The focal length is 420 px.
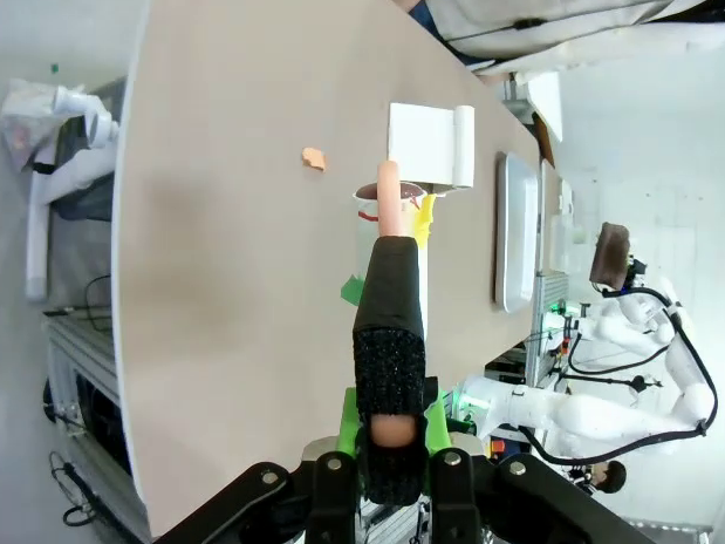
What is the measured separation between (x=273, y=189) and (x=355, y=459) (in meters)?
0.312

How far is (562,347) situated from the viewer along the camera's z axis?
2210mm

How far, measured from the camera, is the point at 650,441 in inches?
31.86

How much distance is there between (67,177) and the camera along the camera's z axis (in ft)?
2.021

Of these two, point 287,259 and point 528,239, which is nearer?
point 287,259

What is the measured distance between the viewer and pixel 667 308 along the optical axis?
1.057m

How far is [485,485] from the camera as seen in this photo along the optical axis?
0.094 m

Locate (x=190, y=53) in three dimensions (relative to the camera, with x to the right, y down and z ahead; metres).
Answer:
(-0.138, -0.176, 0.292)

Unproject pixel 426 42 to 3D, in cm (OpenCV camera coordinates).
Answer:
(10.3, -36.4, 60.5)

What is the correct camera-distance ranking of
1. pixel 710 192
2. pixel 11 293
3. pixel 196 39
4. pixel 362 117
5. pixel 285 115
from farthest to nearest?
1. pixel 710 192
2. pixel 11 293
3. pixel 362 117
4. pixel 285 115
5. pixel 196 39

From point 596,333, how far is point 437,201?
175.2 centimetres

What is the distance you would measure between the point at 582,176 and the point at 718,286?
1579mm

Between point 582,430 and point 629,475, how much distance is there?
318.2 cm

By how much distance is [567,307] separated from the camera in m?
2.540

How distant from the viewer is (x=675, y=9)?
495 mm

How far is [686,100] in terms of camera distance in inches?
105.27

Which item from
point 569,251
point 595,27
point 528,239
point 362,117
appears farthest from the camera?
point 569,251

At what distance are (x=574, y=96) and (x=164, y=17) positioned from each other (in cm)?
388.0

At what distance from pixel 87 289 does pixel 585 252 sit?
292.3cm

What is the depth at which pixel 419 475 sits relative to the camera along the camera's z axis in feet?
0.366

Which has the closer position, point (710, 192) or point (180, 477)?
point (180, 477)

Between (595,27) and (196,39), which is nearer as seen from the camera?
(196,39)

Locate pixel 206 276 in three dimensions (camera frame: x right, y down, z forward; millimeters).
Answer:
(-125, 3, 326)
